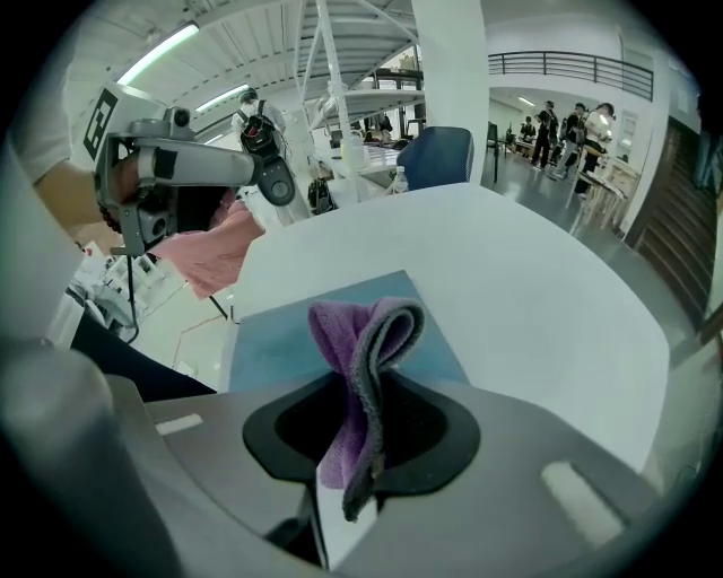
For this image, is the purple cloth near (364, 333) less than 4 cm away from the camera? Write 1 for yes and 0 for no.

0

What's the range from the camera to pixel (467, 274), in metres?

0.191 m.

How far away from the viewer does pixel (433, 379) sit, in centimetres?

8.2 cm.

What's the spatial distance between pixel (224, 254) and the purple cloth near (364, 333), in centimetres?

103.4 cm.

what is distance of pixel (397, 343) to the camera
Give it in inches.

3.8 in.

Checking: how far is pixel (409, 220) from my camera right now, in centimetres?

29.5 cm.

